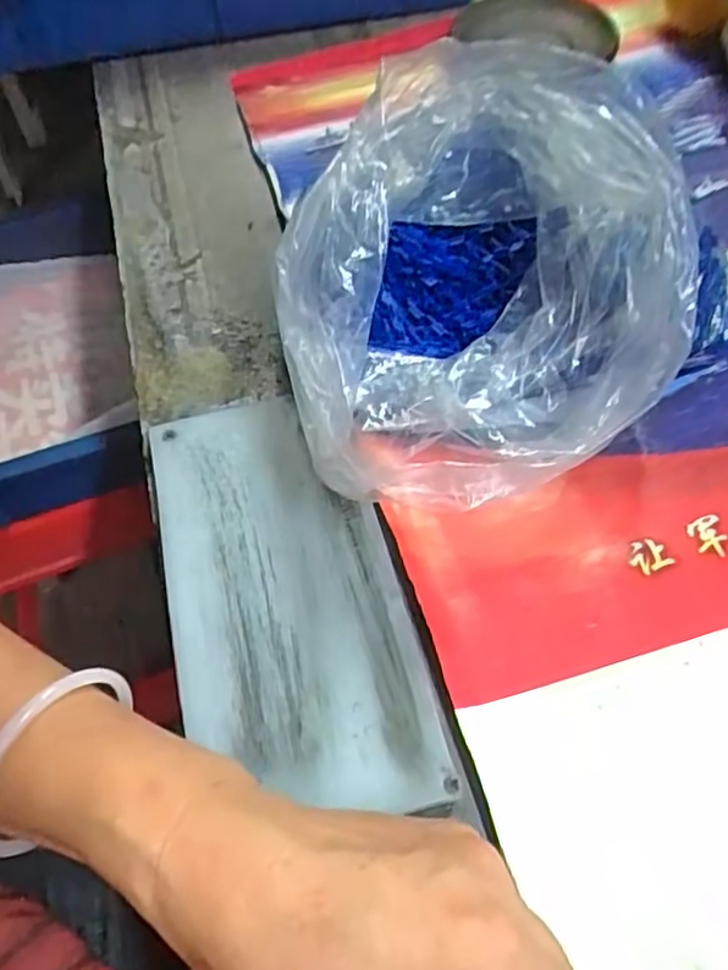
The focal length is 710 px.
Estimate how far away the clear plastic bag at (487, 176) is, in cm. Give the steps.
Edge pixels: (469, 42), (469, 508)
Real size: about 20.1 cm
Apparent size = 508 - 42 = 466 px
Depth = focal length * real size / apparent size = 710 * 20.1 / 466 = 30.6 cm
